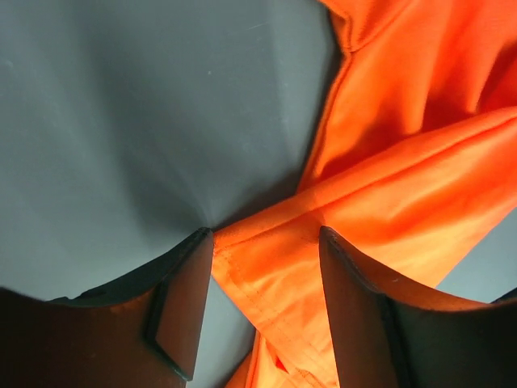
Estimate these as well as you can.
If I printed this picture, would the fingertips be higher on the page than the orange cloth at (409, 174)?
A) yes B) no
B) no
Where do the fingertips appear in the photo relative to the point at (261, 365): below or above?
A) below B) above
B) above
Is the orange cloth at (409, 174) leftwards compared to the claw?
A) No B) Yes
A) No
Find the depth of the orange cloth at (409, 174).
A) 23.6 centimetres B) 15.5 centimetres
B) 15.5 centimetres
